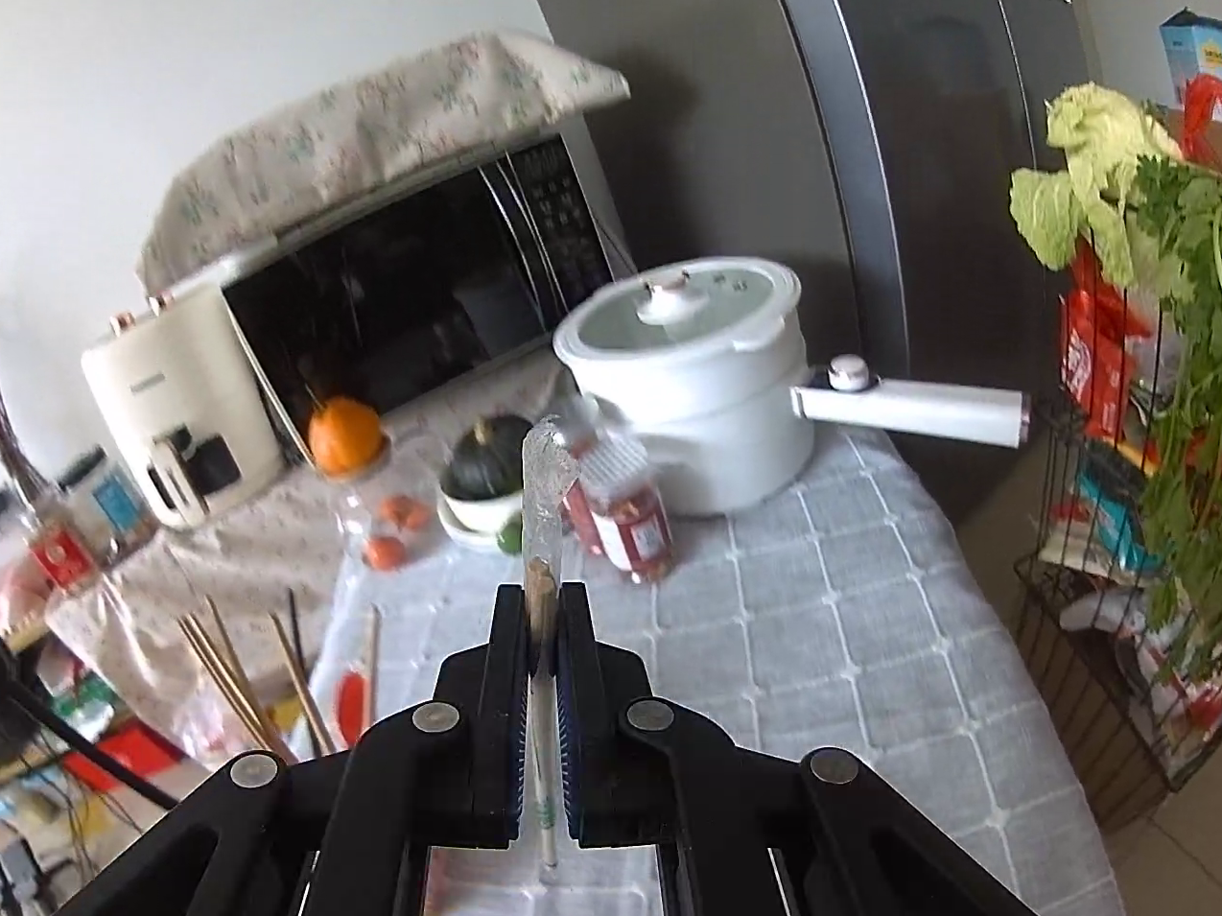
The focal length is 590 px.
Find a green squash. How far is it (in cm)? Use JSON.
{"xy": [483, 470], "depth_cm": 58.6}
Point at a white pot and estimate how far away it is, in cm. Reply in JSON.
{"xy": [692, 353], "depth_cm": 43.4}
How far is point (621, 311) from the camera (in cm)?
55.9
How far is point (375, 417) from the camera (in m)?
0.601
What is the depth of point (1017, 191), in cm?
25.7
